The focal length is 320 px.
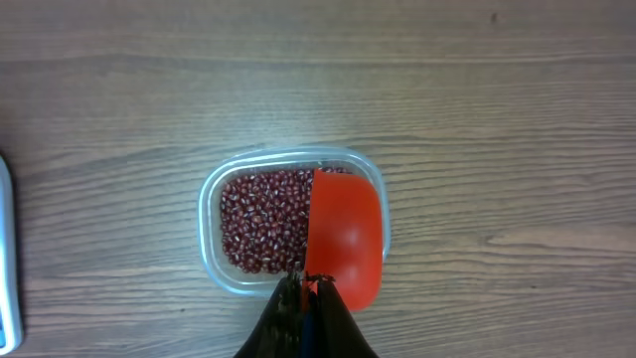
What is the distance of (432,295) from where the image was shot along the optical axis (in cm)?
35.0

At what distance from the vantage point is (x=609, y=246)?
38.0cm

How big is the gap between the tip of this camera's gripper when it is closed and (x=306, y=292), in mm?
13

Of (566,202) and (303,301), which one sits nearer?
(303,301)

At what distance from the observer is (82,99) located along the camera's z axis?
322 millimetres

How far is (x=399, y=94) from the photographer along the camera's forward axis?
362 millimetres

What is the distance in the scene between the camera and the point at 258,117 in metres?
0.34

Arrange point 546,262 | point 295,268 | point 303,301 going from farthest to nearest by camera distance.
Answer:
point 546,262 → point 295,268 → point 303,301

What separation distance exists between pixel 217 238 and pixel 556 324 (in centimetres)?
38.7

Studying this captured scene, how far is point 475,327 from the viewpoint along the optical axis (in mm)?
353

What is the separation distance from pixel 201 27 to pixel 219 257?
240 millimetres

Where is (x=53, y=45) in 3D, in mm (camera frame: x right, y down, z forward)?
(-264, -133, 322)

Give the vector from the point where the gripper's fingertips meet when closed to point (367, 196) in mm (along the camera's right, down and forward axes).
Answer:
(21, -27, 35)

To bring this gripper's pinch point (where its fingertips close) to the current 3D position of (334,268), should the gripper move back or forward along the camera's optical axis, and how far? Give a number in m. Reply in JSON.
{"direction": "forward", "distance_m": 0.020}

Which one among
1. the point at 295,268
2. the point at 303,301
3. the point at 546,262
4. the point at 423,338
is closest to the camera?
the point at 303,301

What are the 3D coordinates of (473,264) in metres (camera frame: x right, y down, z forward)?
(0.176, 0.097, 0.358)

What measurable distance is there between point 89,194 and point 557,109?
1.734ft

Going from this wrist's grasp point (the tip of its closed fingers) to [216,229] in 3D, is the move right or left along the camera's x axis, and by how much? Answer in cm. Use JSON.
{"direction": "left", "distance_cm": 8.5}

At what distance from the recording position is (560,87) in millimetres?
388

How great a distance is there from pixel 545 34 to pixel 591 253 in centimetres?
26.8

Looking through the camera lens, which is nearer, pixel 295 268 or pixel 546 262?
pixel 295 268

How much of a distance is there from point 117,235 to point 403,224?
0.29 m

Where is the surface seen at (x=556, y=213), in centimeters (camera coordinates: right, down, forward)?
(28.2, 4.2, 37.5)

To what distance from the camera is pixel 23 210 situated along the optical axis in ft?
1.01

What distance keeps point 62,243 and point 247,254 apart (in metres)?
0.19

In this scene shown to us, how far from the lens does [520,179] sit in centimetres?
37.3

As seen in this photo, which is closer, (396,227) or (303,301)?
(303,301)
